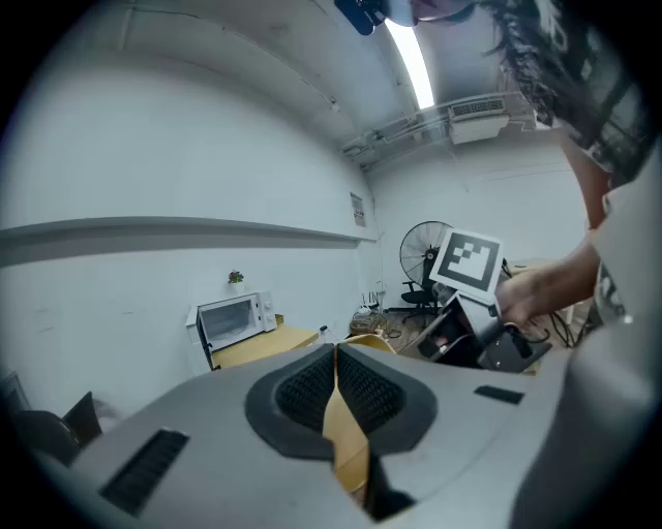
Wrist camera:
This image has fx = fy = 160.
Question: So which is further, the spot at <355, 187> or the microwave? (Use 'none' if it's out of view.)
Answer: the spot at <355, 187>

